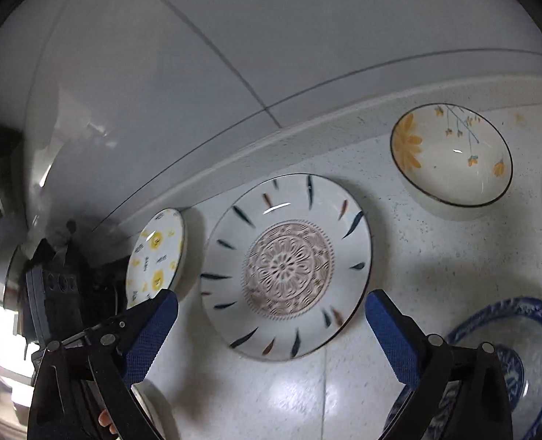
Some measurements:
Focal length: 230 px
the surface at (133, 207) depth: 48.6 cm.
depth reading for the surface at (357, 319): 18.1 cm.
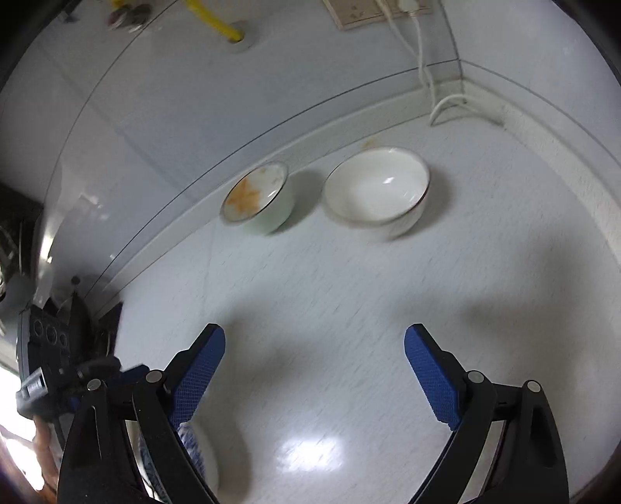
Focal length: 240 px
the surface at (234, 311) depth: 31.5 cm.
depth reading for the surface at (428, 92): 31.0 cm.
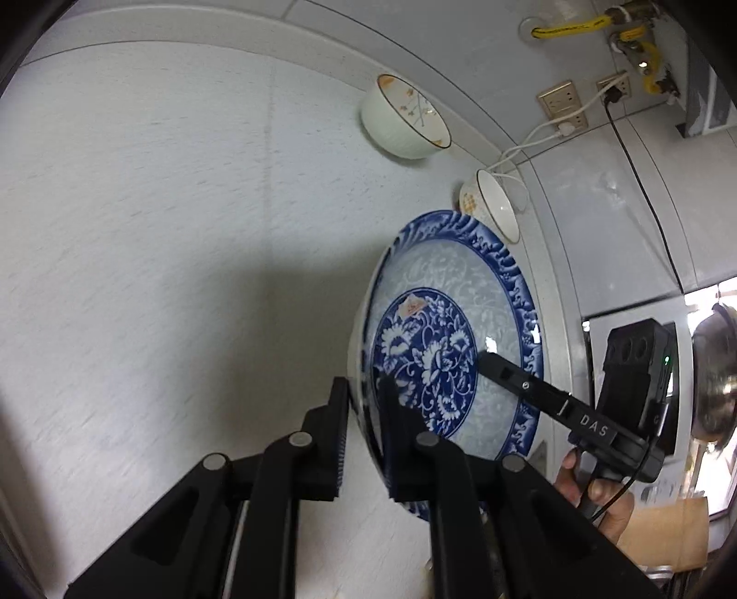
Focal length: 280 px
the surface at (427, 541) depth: 21.0 cm.
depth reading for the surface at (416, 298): 15.5 cm.
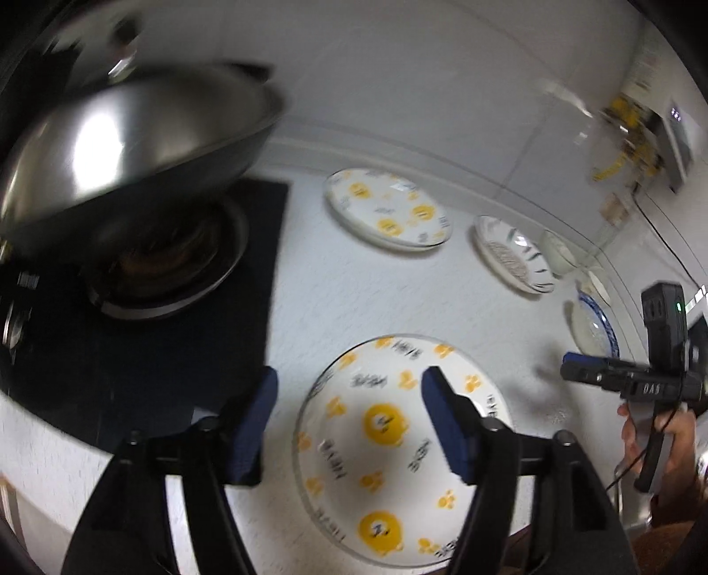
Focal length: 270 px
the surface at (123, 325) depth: 18.3 cm.
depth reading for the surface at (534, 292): 39.0 cm.
